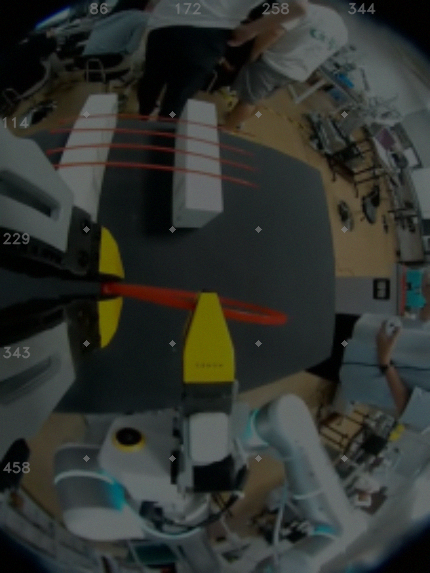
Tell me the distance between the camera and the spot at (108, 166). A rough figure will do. It's 33 cm away.
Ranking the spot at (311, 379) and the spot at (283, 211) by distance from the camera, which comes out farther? The spot at (311, 379), by depth.
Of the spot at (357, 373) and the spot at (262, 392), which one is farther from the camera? The spot at (262, 392) is deeper.
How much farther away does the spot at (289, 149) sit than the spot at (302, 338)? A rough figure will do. About 105 cm.
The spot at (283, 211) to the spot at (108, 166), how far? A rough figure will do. 45 cm or so.
